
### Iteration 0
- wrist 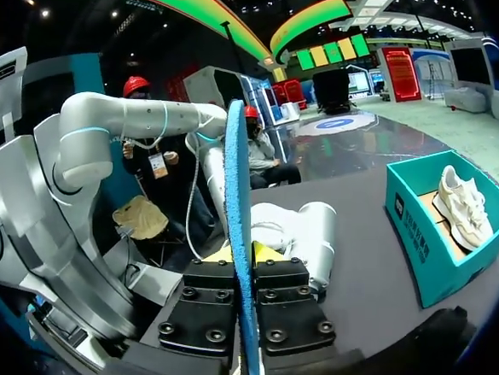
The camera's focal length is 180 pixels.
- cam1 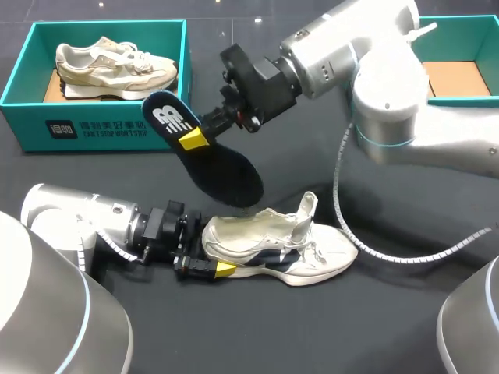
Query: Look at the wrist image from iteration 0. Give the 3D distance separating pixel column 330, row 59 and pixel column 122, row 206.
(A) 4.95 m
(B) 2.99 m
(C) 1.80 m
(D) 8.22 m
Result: (D)
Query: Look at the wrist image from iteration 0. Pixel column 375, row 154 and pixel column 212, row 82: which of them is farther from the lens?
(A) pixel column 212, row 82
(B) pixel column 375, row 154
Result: (A)

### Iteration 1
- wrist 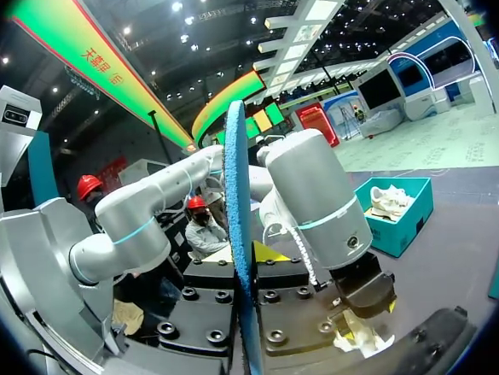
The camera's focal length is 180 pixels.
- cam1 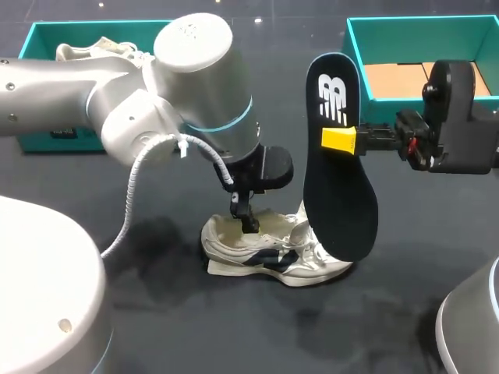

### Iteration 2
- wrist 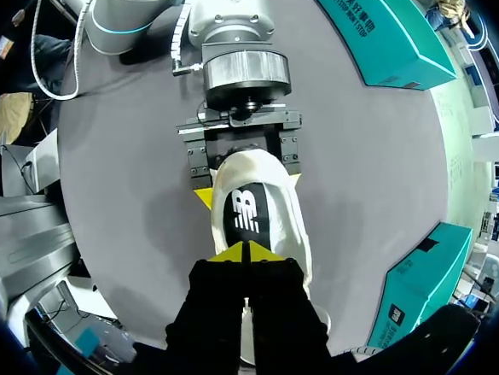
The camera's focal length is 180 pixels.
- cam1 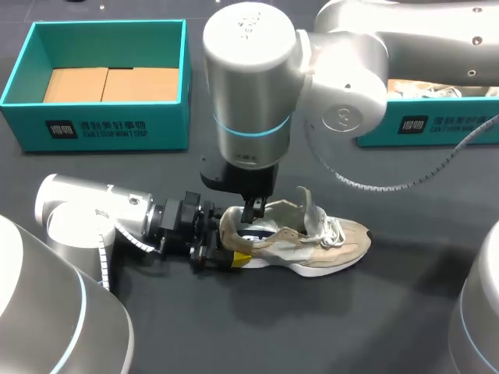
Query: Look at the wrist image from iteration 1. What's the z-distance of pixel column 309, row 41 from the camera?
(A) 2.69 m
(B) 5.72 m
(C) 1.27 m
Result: (B)
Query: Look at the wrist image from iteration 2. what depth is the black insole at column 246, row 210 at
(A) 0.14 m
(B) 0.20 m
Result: (B)
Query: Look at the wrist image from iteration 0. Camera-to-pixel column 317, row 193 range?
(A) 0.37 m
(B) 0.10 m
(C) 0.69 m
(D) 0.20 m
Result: (C)
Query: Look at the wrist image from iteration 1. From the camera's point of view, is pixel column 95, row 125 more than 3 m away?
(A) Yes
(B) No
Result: (A)
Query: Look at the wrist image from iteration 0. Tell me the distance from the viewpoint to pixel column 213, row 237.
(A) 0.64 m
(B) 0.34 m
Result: (A)
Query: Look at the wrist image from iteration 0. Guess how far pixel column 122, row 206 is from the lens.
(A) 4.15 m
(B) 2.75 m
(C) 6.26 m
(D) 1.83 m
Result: (D)
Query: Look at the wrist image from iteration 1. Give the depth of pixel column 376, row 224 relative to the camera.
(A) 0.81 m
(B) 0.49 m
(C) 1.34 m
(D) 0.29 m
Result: (B)
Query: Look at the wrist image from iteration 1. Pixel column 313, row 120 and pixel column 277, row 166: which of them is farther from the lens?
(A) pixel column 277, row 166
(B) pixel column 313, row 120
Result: (B)
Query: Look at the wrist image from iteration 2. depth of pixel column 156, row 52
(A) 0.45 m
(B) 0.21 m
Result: (B)
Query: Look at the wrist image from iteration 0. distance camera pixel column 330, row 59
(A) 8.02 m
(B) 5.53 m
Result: (B)
